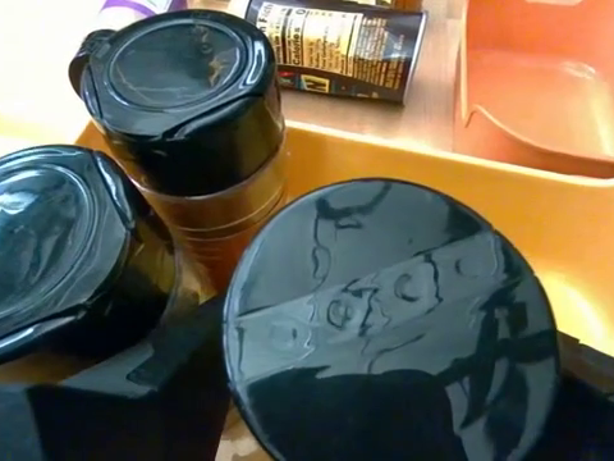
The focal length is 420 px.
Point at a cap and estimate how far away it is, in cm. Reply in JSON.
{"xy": [390, 346], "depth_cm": 5.9}
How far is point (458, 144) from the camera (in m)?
0.199
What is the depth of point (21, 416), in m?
0.036
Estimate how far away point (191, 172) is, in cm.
9.4
